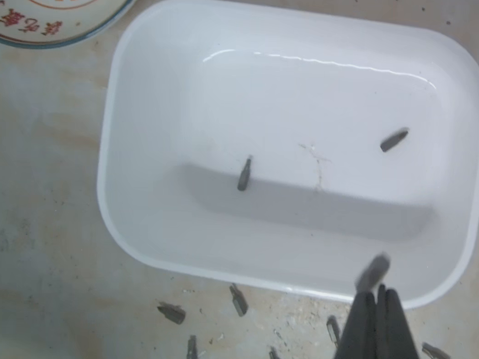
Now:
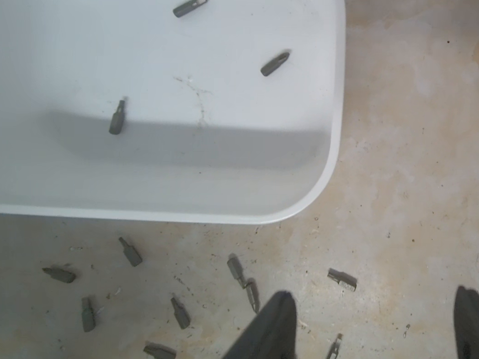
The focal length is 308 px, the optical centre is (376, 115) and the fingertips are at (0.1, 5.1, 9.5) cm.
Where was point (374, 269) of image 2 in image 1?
[469, 349]
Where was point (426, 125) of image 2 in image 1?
out of view
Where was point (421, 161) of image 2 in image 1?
out of view
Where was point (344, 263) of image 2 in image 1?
[439, 339]
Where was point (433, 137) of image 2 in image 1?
out of view
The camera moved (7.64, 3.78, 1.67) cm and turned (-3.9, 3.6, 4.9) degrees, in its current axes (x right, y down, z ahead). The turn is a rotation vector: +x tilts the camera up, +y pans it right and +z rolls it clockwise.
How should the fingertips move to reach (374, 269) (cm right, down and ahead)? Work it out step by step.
Same point in image 1: (469, 349)
Lens distortion: small
Without the rotation = (469, 349) rotated by (3.9, -3.6, -4.9) degrees = (462, 306)
Disparity in x = 462 − 374 = 88 px
Pixels from centre = 462 − 376 = 86 px
Depth = (focal length × move right − pixels from centre × move ahead) / disparity = (308 × 7.64 − 86 × 1.67) / 88 = (2353.12 − 143.62) / 88 = 2209.5 / 88 = 25.1 cm
Right of the camera ≈ -0.2 cm
Down from the camera ≈ 11.7 cm
From the fingertips = (right, down, depth) − fingertips = (-0.2, 11.7, 25.1) − (0.1, 5.1, 9.5) = (-0.3, 6.6, 15.6) cm
Would closing now pinch that exact spot? no
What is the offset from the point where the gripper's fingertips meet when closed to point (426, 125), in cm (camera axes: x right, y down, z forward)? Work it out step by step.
Same point in image 1: out of view, so can't triangulate
Depth ≈ 24.6 cm
Right of the camera = (x − centre x) × depth / focal length = (426 − 376) × 24.6 / 308 = 4.0 cm
Down from the camera = (y − centre y) × depth / focal length = (125 − 115) × 24.6 / 308 = 0.8 cm
From the fingertips = (right, down, depth) − fingertips = (4.0, 0.8, 24.6) − (0.1, 5.1, 9.5) = (3.9, -4.3, 15.1) cm
Would closing now pinch that exact spot? no
